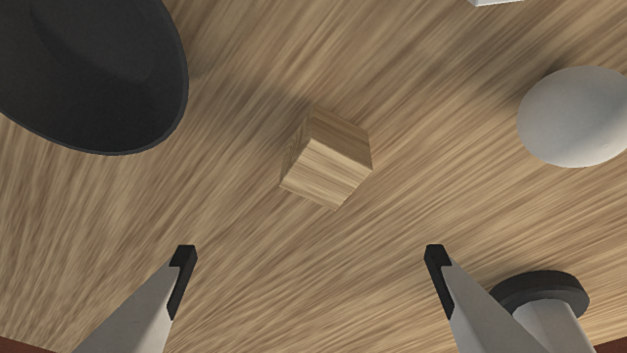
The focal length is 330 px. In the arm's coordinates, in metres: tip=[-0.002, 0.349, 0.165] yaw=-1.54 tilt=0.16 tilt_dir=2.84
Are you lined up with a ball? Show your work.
Ball: pixel (575, 117)
Going straight down, the gripper lands at: (321, 86)
Error right in the image ≈ 0.128 m
Error up in the image ≈ 0.010 m, after correcting for the viewing angle (in raw pixels, the point is below the landing spot)
Image right, in the arm's axes = (cos(yaw), sin(yaw)) = (cos(-1.54), sin(-1.54)) = (0.031, -1.000)
Image up, in the arm's axes = (-sin(yaw), cos(yaw)) = (1.000, 0.031)
Move = error right · image right + error up · image up = 0.128 · (0.031, -1.000) + 0.010 · (1.000, 0.031) = (0.014, -0.128) m
New position = tip + move = (-0.002, 0.349) + (0.014, -0.128) = (0.012, 0.221) m
Length of the move = √(0.014² + (-0.128)²) = 0.129 m
Lined up (within 0.02 m)? 0.129 ≥ 0.02, so no
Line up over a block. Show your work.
Block: pixel (325, 159)
Going straight down, the gripper lands at: (321, 86)
Error right in the image ≈ 0.004 m
Error up in the image ≈ -0.025 m
Image right, in the arm's axes = (cos(yaw), sin(yaw)) = (cos(-1.54), sin(-1.54)) = (0.031, -1.000)
Image up, in the arm's axes = (-sin(yaw), cos(yaw)) = (1.000, 0.031)
Move = error right · image right + error up · image up = 0.004 · (0.031, -1.000) + (-0.025) · (1.000, 0.031) = (-0.025, -0.005) m
New position = tip + move = (-0.002, 0.349) + (-0.025, -0.005) = (-0.027, 0.344) m
Length of the move = √((-0.025)² + (-0.005)²) = 0.025 m
Lined up to begin with (within 0.02 m)? 0.025 ≥ 0.02, so no
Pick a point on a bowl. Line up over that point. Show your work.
Bowl: pixel (93, 73)
Going straight down, the gripper lands at: (321, 86)
Error right in the image ≈ -0.146 m
Error up in the image ≈ 0.007 m
Image right, in the arm's axes = (cos(yaw), sin(yaw)) = (cos(-1.54), sin(-1.54)) = (0.031, -1.000)
Image up, in the arm's axes = (-sin(yaw), cos(yaw)) = (1.000, 0.031)
Move = error right · image right + error up · image up = -0.146 · (0.031, -1.000) + 0.007 · (1.000, 0.031) = (0.002, 0.146) m
New position = tip + move = (-0.002, 0.349) + (0.002, 0.146) = (0.000, 0.495) m
Length of the move = √(0.002² + 0.146²) = 0.146 m
Lined up to begin with (within 0.02 m)? 0.146 ≥ 0.02, so no
